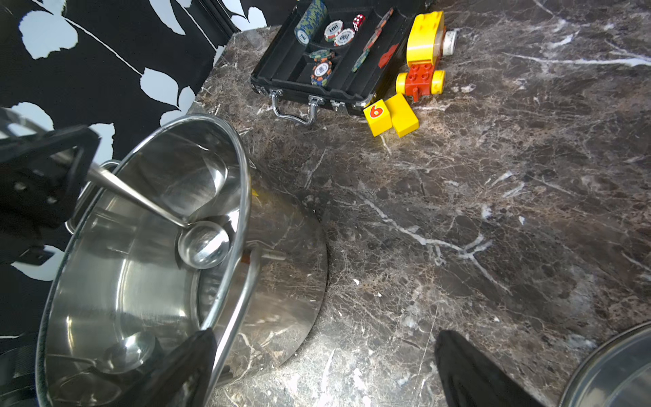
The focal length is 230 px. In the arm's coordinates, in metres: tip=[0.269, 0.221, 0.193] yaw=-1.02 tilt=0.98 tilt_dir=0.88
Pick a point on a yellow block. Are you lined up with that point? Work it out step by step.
Yellow block: at (403, 117)
Going straight down, the gripper lands at: (396, 332)
Gap right in the image ≈ 0.044 m
Gap up in the image ≈ 0.246 m
Image right, in the arm's axes = (cos(yaw), sin(yaw)) = (cos(-1.02), sin(-1.02)) = (0.523, -0.852)
Image up, in the arm's axes = (-sin(yaw), cos(yaw)) = (0.852, 0.523)
Move = gap right * image right + gap up * image up = 0.044 * (0.523, -0.852) + 0.246 * (0.852, 0.523) = (0.233, 0.091) m
Target = tip + move = (0.269, 0.221) + (0.233, 0.091) = (0.502, 0.312) m
Length of the move = sqrt(0.233^2 + 0.091^2) = 0.250 m
Lined up (within 0.02 m)? 0.250 >= 0.02, so no
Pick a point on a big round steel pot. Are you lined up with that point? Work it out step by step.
Big round steel pot: at (125, 287)
Going straight down, the gripper lands at: (396, 332)
Gap right in the image ≈ -0.303 m
Gap up in the image ≈ 0.043 m
Image right, in the arm's axes = (cos(yaw), sin(yaw)) = (cos(-1.02), sin(-1.02)) = (0.523, -0.852)
Image up, in the arm's axes = (-sin(yaw), cos(yaw)) = (0.852, 0.523)
Move = gap right * image right + gap up * image up = -0.303 * (0.523, -0.852) + 0.043 * (0.852, 0.523) = (-0.122, 0.281) m
Target = tip + move = (0.269, 0.221) + (-0.122, 0.281) = (0.147, 0.502) m
Length of the move = sqrt((-0.122)^2 + 0.281^2) = 0.306 m
Lined up (within 0.02 m)? 0.306 >= 0.02, so no
